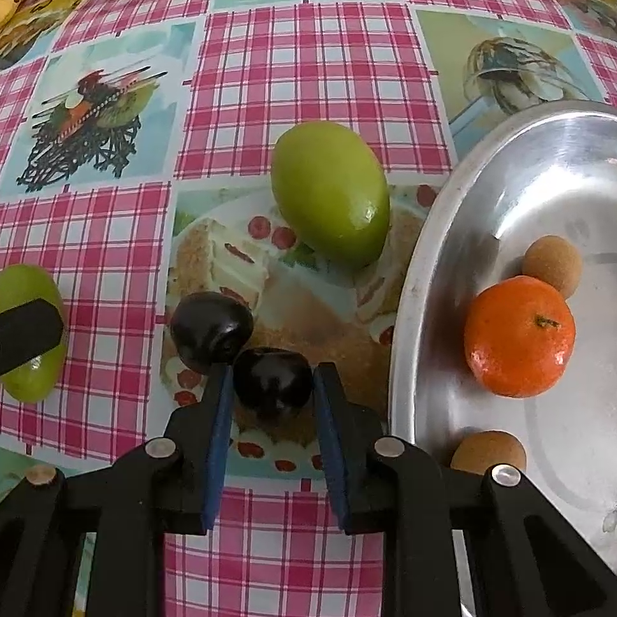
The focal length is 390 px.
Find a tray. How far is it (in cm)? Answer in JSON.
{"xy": [587, 174], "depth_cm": 13.1}
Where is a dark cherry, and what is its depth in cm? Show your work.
Position in the image: (211, 326)
Edge pixels: (189, 368), (226, 295)
Span in pixels = √((226 − 189)² + (368 − 295)²) = 82 px
Physical span ≈ 2.8 cm
Distance = focal length × physical span / span in pixels = 390 × 2.8 / 82 = 13.3 cm
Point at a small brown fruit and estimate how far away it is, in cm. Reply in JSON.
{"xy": [551, 260], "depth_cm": 11.4}
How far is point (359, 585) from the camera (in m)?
0.107
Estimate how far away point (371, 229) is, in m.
0.123
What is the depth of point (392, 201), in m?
0.151
